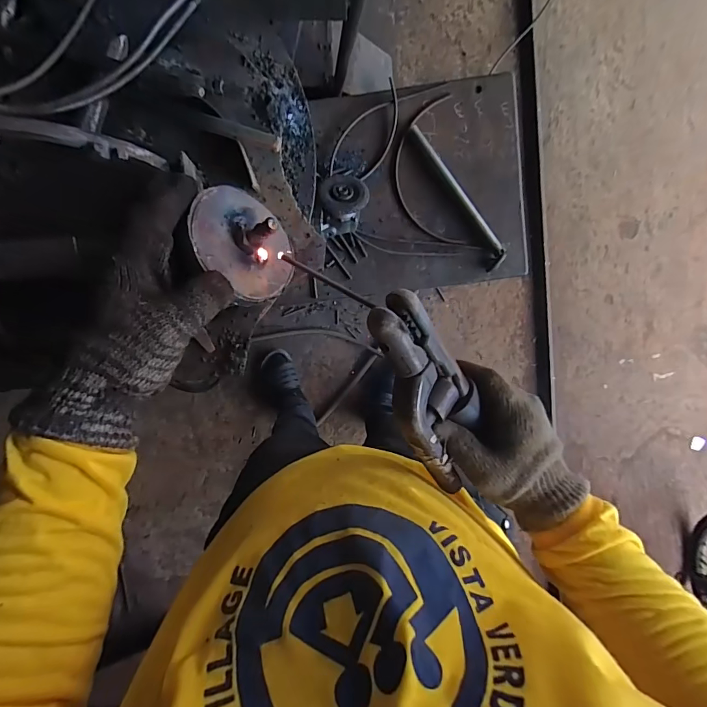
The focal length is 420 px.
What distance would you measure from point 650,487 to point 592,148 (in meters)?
1.071

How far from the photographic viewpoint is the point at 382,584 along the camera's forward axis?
0.222m

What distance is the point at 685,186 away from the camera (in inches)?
49.06

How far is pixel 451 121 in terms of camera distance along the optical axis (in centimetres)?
67.0

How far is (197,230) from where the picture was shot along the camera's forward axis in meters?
0.305

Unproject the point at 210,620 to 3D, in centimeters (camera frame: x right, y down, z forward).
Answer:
(-8.3, 15.6, 24.3)

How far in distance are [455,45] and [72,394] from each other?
1312 mm

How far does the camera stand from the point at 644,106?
1207mm

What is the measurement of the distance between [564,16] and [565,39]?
0.058m

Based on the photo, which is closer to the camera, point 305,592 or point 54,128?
point 305,592

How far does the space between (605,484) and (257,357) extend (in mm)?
1154

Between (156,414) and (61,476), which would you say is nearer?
(61,476)

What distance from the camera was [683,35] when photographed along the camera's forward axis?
121.1 centimetres

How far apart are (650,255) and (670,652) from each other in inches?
51.38

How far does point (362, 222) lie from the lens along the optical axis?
694mm

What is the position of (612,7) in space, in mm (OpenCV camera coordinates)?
(729, -974, 1171)

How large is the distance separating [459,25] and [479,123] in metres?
0.707

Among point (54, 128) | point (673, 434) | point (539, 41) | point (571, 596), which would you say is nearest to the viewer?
point (54, 128)

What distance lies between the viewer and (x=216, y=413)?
125.0cm

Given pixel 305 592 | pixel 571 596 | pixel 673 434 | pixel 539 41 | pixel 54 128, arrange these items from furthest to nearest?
pixel 673 434, pixel 539 41, pixel 571 596, pixel 54 128, pixel 305 592

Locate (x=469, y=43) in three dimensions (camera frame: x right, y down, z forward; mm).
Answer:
(317, -847, 1138)

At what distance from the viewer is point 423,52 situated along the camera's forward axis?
113.5 cm
